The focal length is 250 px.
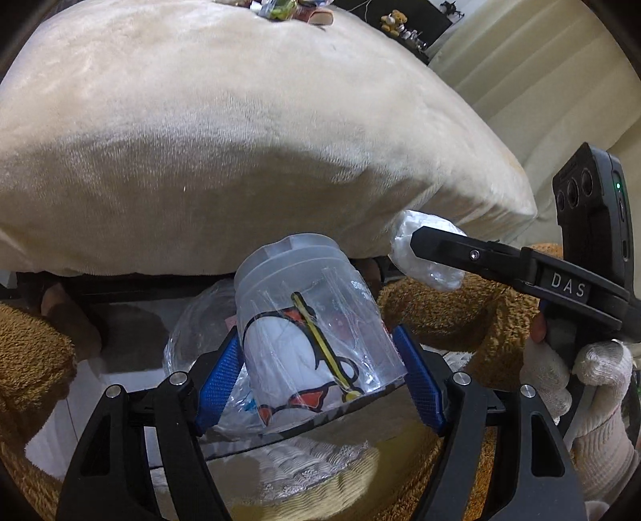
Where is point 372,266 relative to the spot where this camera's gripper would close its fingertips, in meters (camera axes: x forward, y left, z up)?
(0.386, -0.108, 0.036)

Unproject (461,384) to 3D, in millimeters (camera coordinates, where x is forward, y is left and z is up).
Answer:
(67, -47, -40)

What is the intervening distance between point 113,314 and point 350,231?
47.3 cm

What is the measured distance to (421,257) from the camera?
0.414ft

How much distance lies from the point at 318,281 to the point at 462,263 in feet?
0.241

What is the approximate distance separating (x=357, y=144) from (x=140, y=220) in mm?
140

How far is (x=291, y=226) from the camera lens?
0.604 ft

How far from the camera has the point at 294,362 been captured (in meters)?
0.085

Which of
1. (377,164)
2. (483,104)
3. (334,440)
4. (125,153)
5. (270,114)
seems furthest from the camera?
(483,104)

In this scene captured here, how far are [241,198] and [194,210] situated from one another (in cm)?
2.9

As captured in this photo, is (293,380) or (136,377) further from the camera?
(136,377)

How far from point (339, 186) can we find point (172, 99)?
11.7cm

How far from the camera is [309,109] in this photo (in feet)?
0.385

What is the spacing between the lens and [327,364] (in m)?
0.084

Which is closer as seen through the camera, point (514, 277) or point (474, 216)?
point (514, 277)

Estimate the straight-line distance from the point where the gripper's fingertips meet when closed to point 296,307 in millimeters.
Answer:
41

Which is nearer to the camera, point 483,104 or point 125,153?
point 125,153

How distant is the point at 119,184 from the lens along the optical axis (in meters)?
0.088

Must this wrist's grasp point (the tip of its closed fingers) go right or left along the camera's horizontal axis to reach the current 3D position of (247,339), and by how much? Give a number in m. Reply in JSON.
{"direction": "left", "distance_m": 0.031}

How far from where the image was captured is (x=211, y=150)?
10.3 cm

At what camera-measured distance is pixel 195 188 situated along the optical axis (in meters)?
0.117

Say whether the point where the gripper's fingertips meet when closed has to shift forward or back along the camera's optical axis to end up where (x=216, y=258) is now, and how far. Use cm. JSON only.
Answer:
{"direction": "forward", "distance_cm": 5.7}

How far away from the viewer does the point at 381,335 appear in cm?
9.8

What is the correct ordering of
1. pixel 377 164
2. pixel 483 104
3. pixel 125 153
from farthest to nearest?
1. pixel 483 104
2. pixel 377 164
3. pixel 125 153

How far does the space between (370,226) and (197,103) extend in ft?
0.575

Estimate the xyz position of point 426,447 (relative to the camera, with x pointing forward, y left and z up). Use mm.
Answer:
(213, -122, -212)

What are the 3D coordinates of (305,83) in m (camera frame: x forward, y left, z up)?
(0.117, 0.010, 0.109)
